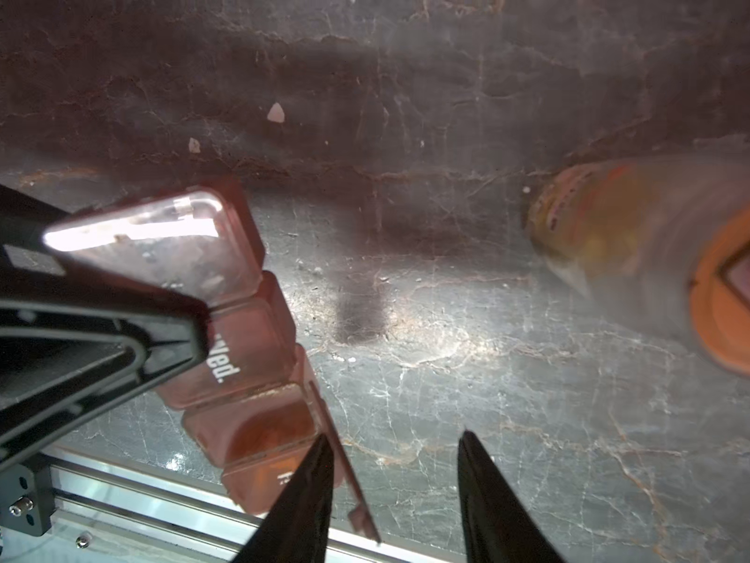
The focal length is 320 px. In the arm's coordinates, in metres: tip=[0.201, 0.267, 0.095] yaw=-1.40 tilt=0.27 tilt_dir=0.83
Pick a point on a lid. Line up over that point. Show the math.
Lid: pixel (251, 329)
Spot straight below the gripper: (413, 329)
Error right in the picture ≈ -0.037 m
Error up in the picture ≈ 0.037 m
Picture right, in the arm's axes = (cos(yaw), sin(yaw)) = (cos(-1.40), sin(-1.40)) = (0.170, -0.985)
Picture up, in the arm's axes = (-sin(yaw), cos(yaw)) = (0.985, 0.170)
Move = error right · picture right + error up · picture up = -0.037 · (0.170, -0.985) + 0.037 · (0.985, 0.170) = (0.030, 0.043) m
Target = tip + move = (0.201, 0.267) + (0.030, 0.043) = (0.231, 0.310) m
Distance to move = √(0.030² + 0.043²) = 0.052 m
Lined up before moving (within 0.02 m)? 0.052 ≥ 0.02, so no
